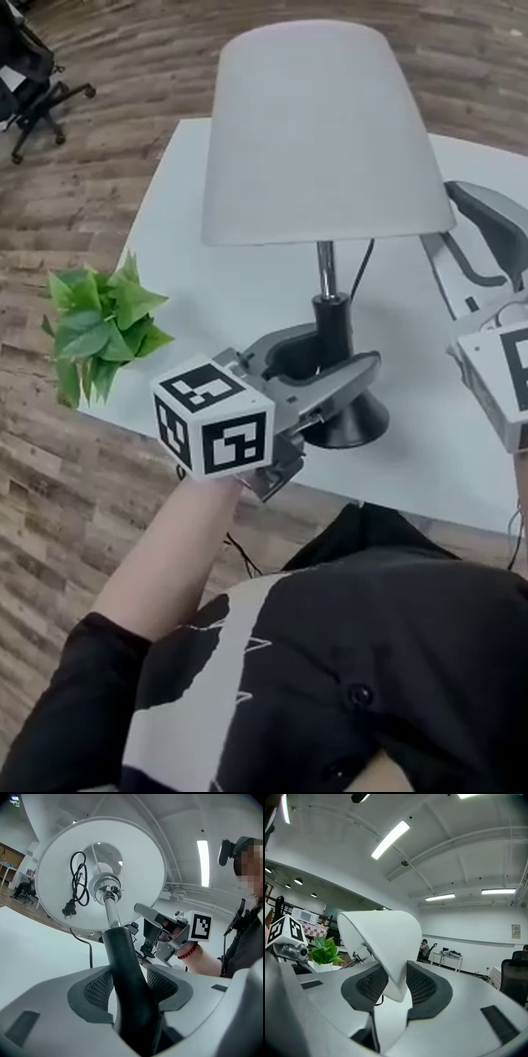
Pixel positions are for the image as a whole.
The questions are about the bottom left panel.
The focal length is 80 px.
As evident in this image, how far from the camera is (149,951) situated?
288.7 cm

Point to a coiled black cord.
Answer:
(78, 878)

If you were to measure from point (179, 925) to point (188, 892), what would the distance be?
3444 mm

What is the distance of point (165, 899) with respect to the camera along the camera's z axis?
3.30 meters

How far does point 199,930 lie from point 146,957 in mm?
2946

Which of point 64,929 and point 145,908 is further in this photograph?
point 64,929

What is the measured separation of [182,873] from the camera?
7.105 feet

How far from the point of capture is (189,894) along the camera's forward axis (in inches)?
98.26

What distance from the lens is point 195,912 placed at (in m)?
0.14

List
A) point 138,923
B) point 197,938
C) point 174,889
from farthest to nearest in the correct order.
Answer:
point 138,923, point 174,889, point 197,938

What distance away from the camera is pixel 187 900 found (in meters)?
2.34

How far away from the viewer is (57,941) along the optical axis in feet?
0.98

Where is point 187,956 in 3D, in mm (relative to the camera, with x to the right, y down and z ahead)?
(145, 79, 167)

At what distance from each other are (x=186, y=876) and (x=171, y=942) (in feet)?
10.76

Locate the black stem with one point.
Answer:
(124, 969)

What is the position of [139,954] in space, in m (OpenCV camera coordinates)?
(0.330, 1.194, 3.061)

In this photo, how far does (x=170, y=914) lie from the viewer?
10.184 ft

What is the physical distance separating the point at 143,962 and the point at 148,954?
1.341 ft

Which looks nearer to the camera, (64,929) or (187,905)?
(64,929)
